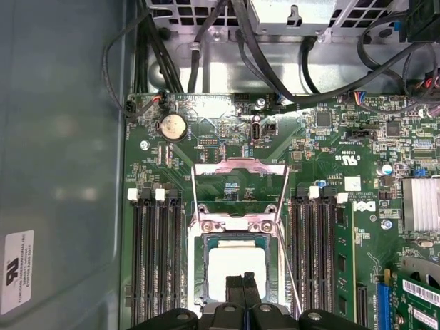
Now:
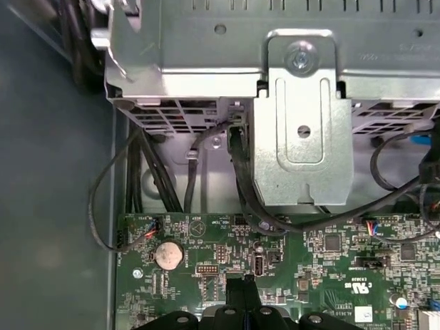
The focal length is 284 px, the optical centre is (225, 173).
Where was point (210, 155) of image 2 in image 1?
[211, 48]
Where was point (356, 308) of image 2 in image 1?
[345, 178]
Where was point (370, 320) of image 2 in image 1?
[359, 189]
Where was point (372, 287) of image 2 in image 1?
[360, 160]
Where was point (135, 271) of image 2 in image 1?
[142, 143]
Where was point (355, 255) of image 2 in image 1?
[345, 131]
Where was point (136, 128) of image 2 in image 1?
[144, 9]
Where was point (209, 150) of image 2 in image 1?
[210, 44]
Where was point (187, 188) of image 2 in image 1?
[191, 76]
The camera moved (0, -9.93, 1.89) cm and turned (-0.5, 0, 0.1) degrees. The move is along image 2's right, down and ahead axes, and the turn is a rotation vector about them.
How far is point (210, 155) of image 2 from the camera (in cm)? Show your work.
In image 1: (211, 48)
Lens distortion: small
With the camera's turn undone = (211, 48) rotated by (0.5, 0, -0.1) degrees = (211, 45)
Shift in y = 45 - 155 = -110 px
Pixels from centre = 45 - 173 = -128 px
Depth = (focal length * move down - pixels from centre * move ahead) / shift = (284 * (-9.93) - (-128) * 1.89) / (-110) = (-2820.12 - (-241.92)) / (-110) = -2578.2 / (-110) = 23.4 cm
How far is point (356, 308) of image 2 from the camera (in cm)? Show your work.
In image 1: (345, 178)
Lens distortion: small
With the camera's turn undone = (345, 178) rotated by (0.5, 0, -0.1) degrees = (345, 175)
Shift in y = 175 - 308 = -133 px
Pixels from centre = 175 - 173 = 2 px
Depth = (focal length * move down - pixels from centre * move ahead) / shift = (284 * (-9.93) - 2 * 1.89) / (-133) = (-2820.12 - 3.78) / (-133) = -2823.9 / (-133) = 21.2 cm
